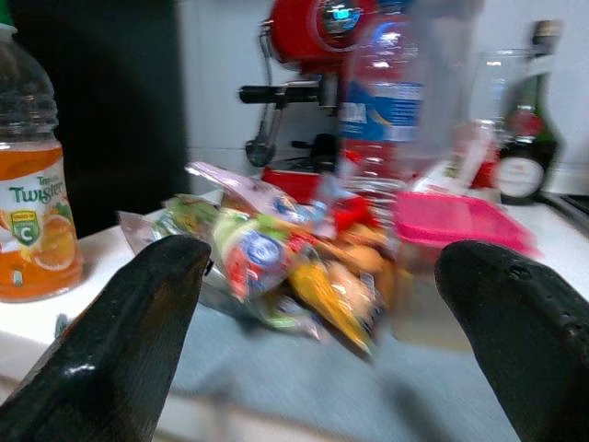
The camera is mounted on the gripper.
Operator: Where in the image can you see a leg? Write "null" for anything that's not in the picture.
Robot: null
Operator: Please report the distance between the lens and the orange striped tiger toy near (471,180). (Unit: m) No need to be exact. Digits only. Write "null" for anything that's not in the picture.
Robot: null
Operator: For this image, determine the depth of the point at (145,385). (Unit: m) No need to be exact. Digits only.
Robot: 0.07
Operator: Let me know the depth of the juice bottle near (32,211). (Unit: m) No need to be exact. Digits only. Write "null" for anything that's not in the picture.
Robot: 0.23
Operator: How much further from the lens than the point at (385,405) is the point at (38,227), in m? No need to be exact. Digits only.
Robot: 0.07
